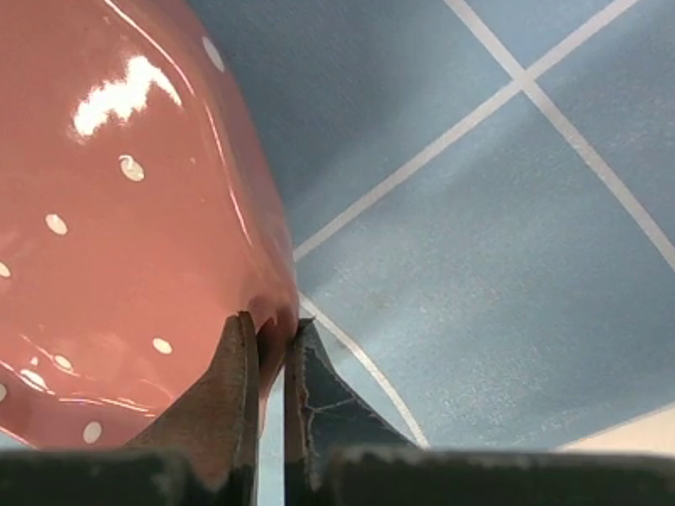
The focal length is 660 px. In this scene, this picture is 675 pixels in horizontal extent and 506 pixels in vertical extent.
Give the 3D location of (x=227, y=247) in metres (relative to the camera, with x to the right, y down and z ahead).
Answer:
(-0.024, -0.001, 0.142)

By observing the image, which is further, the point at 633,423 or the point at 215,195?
the point at 633,423

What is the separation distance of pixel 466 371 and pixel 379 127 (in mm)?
75

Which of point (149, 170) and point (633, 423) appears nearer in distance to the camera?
point (149, 170)

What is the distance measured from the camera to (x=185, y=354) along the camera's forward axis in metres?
0.170

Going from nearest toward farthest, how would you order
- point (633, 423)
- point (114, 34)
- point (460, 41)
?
point (114, 34) → point (460, 41) → point (633, 423)

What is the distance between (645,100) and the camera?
0.462ft

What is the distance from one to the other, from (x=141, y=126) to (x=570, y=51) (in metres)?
0.089

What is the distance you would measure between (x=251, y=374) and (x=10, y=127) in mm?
81

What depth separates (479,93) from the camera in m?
0.147

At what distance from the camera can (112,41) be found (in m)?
0.123

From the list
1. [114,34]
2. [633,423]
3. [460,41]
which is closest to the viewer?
[114,34]

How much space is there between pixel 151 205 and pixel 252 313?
0.033 m

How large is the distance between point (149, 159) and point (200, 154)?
0.012 m

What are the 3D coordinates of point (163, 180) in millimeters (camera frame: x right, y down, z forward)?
(-37, -15, 137)

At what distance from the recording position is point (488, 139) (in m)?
0.152

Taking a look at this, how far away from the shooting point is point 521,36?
0.455 feet

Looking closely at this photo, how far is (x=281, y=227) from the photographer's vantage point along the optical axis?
0.147 m

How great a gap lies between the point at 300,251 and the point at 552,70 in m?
0.077

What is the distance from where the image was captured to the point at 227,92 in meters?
0.129

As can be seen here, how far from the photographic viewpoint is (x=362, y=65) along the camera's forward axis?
0.488 feet

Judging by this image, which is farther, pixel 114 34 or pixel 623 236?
pixel 623 236

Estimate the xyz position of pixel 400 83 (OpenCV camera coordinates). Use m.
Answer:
(0.014, -0.038, 0.149)
